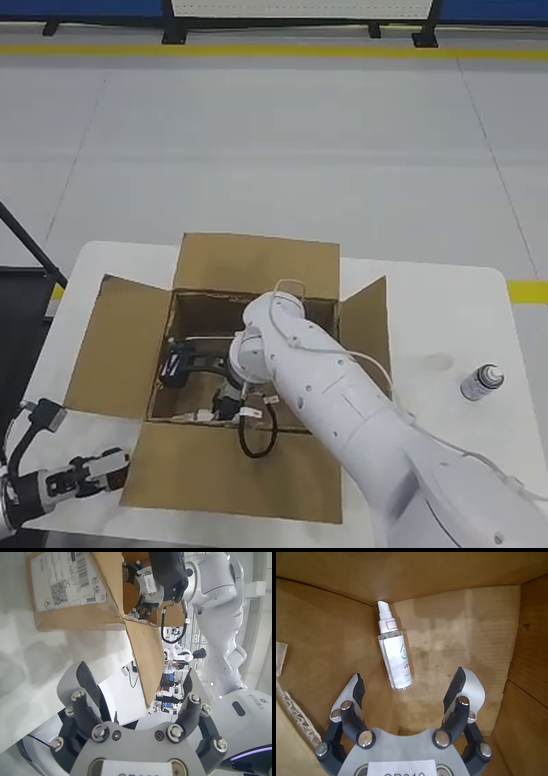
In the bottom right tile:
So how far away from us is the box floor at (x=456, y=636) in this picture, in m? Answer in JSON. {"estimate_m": 0.168}
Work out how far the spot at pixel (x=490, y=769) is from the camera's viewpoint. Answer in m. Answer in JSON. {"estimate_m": 0.169}
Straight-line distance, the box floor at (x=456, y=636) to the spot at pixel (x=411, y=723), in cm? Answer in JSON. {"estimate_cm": 22.3}
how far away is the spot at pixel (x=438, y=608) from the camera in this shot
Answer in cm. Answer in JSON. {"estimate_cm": 15.9}
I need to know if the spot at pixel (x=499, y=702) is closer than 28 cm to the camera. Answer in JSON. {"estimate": true}
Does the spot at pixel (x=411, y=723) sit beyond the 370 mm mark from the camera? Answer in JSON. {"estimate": false}
